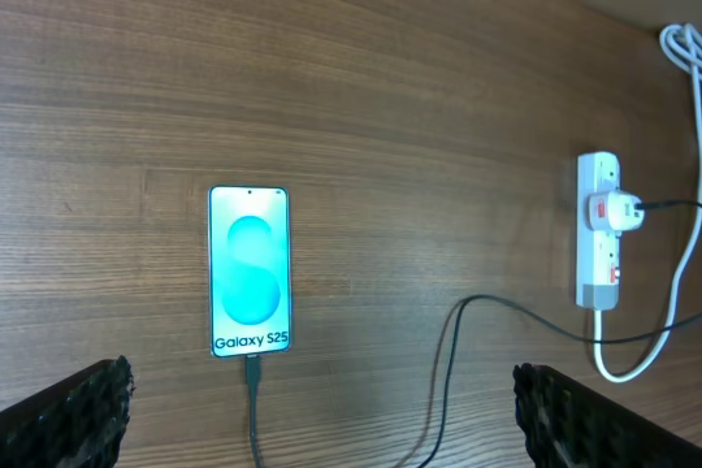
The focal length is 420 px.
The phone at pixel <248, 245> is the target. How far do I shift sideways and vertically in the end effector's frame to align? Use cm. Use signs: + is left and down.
[+7.0, +9.7]
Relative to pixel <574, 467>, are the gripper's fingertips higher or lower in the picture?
Higher.
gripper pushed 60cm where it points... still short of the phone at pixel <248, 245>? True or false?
False.
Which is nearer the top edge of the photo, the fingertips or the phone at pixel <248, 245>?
The phone at pixel <248, 245>.
